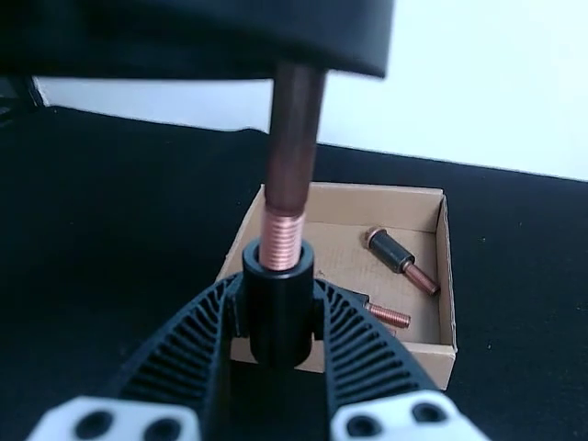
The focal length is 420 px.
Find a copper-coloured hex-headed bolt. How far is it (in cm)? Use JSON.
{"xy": [377, 239], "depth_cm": 32.9}
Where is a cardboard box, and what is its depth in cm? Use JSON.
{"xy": [342, 210], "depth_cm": 36.1}
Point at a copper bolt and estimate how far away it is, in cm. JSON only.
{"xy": [392, 317], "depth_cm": 28.3}
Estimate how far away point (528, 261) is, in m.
0.325
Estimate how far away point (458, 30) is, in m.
0.350
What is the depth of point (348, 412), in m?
0.074
